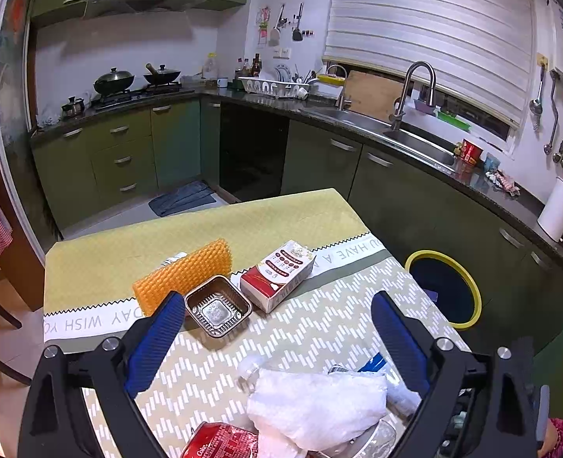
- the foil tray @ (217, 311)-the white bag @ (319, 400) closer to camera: the white bag
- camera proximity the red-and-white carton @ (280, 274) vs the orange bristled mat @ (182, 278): the orange bristled mat
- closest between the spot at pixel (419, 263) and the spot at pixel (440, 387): the spot at pixel (440, 387)
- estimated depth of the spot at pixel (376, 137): 0.895m
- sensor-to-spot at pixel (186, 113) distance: 1.520m
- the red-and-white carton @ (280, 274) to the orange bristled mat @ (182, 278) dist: 0.132m
